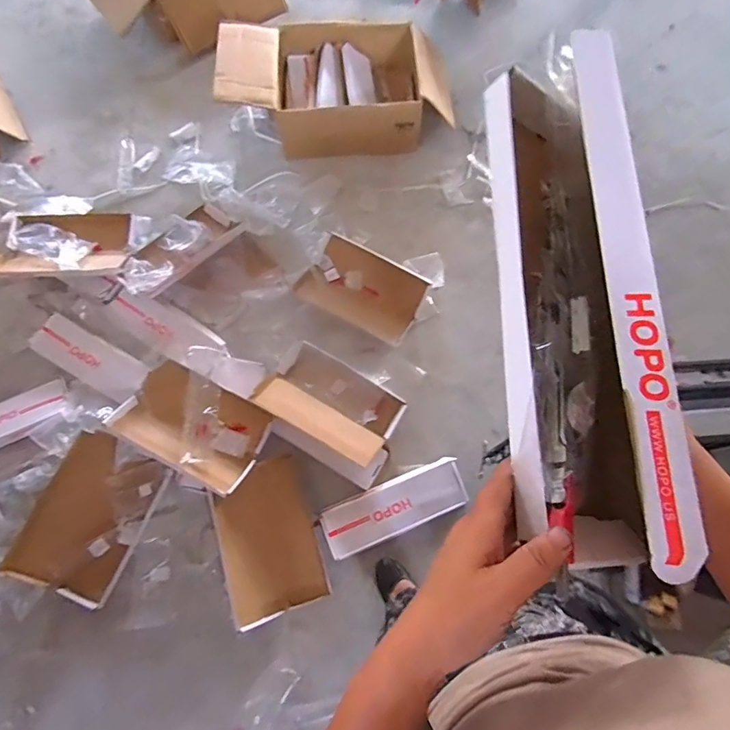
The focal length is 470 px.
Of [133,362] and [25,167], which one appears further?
[25,167]

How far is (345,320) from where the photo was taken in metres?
1.639

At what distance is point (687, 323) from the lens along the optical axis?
73.47 inches

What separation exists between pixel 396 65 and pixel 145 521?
2.020m

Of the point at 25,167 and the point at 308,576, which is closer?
the point at 308,576

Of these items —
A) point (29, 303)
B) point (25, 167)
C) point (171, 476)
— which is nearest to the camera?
point (171, 476)

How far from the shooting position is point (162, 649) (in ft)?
4.257

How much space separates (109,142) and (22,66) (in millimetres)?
661

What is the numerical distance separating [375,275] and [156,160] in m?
1.002

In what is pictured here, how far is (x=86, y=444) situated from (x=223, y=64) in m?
1.424

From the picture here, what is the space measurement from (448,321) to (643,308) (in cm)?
134.9

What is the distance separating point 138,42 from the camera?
2011mm

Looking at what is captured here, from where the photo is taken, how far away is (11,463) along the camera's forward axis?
143.7cm

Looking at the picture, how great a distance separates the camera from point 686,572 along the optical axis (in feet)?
0.878

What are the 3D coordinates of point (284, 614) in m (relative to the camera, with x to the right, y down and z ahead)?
(-0.219, 0.685, 1.314)

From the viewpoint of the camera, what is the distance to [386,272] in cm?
165.3

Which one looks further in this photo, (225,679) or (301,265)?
(301,265)

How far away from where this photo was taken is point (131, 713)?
1252 mm

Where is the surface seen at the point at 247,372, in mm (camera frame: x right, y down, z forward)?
(-371, 23, 1500)

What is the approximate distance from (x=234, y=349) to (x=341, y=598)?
32.73 inches

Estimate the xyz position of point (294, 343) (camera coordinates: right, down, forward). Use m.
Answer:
(-0.237, -0.073, 1.585)

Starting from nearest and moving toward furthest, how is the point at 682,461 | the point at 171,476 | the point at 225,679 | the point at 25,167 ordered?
the point at 682,461
the point at 225,679
the point at 171,476
the point at 25,167

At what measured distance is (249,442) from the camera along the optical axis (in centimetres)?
143.3
